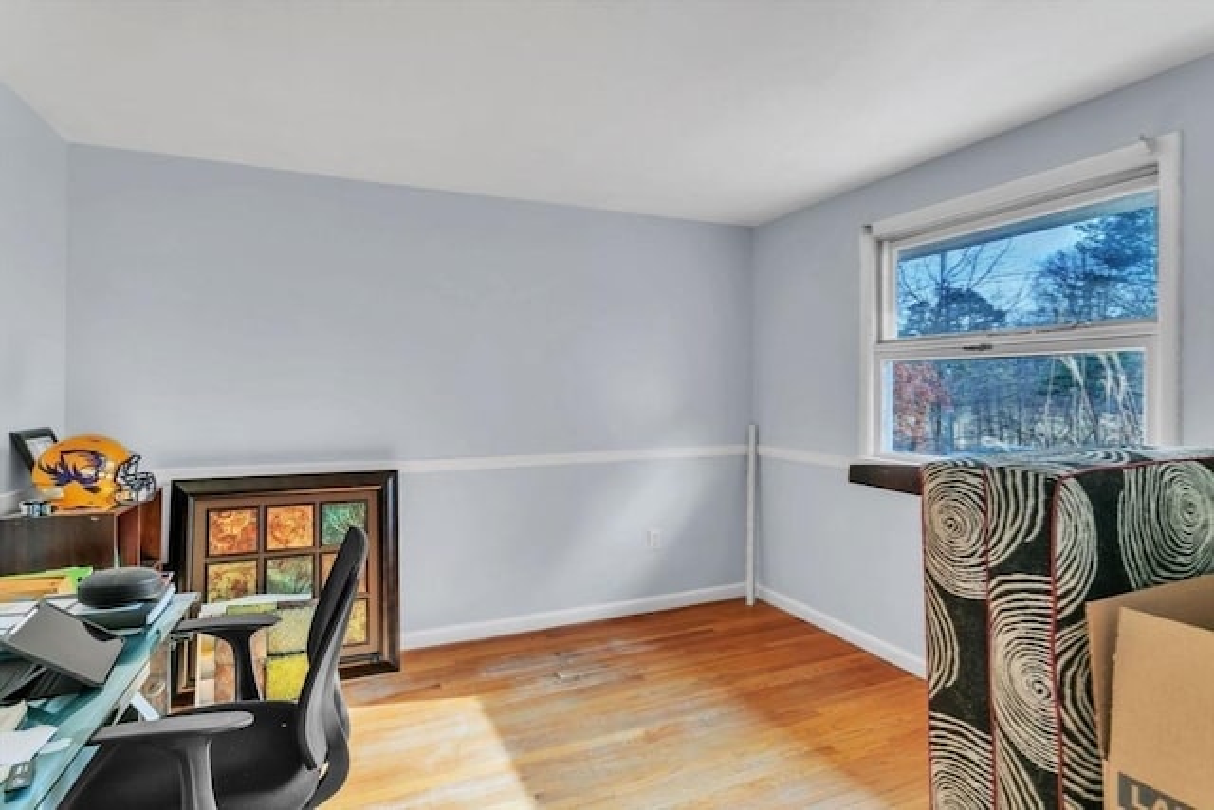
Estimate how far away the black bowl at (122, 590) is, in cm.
158.0
